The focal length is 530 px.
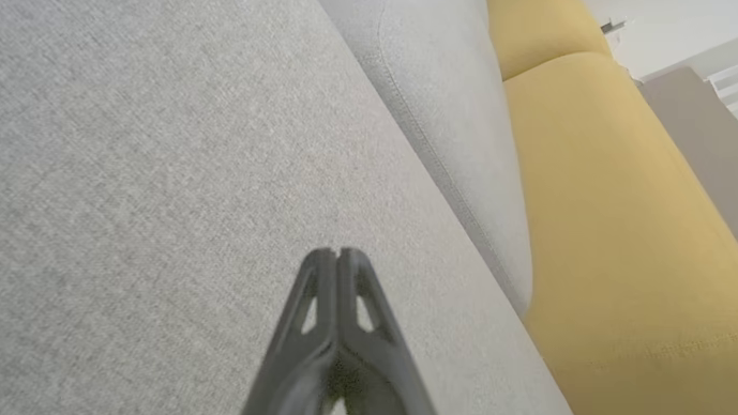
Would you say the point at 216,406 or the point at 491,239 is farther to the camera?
the point at 491,239

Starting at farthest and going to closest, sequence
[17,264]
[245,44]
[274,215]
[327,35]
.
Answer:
[327,35], [245,44], [274,215], [17,264]

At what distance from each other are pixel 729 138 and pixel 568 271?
0.860 metres

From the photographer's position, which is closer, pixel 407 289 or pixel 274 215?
pixel 274 215

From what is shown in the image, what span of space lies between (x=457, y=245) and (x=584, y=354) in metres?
0.531

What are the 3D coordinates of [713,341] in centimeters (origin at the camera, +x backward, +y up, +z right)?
(-79.3, -20.0, 51.2)

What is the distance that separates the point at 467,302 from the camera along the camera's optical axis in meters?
0.410

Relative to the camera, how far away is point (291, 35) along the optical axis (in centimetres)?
31.8

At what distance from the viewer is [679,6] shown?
2.171 m

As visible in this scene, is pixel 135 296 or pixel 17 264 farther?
pixel 135 296

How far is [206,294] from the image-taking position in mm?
182

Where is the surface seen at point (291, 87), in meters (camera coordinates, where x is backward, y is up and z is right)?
(-0.288, 0.066, -0.043)

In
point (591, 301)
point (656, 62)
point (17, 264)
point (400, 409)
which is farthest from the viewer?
point (656, 62)

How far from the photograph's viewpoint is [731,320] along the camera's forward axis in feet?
2.613

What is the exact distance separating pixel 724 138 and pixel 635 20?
3.239 ft

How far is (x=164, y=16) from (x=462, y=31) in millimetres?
934

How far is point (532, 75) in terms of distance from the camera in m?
1.696

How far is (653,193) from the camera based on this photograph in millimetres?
1050

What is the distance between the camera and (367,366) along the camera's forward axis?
0.073 meters

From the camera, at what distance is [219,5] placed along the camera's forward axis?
0.255 m

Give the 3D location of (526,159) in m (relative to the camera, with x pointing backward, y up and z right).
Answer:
(-1.333, 0.118, 0.390)

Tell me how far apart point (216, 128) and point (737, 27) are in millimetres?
2207

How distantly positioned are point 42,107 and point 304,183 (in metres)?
0.129
